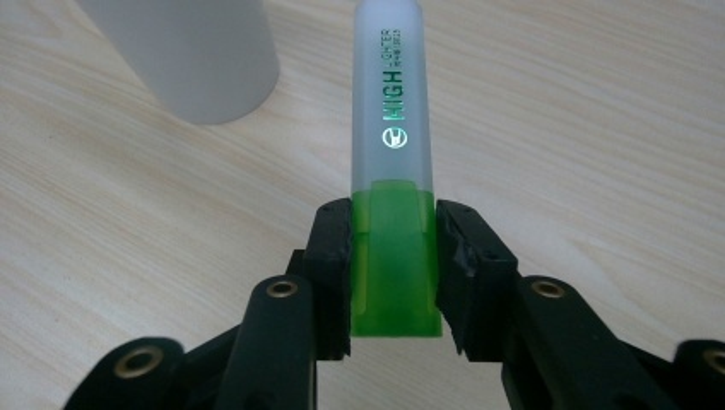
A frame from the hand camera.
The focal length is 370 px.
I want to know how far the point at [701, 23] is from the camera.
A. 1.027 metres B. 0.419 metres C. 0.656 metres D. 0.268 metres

D

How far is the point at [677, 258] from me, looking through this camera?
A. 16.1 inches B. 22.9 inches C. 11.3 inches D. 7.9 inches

D

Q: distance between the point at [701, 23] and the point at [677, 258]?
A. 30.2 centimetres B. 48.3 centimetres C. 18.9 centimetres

C

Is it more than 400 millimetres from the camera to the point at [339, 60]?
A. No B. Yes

A

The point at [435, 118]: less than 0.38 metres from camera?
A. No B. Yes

B

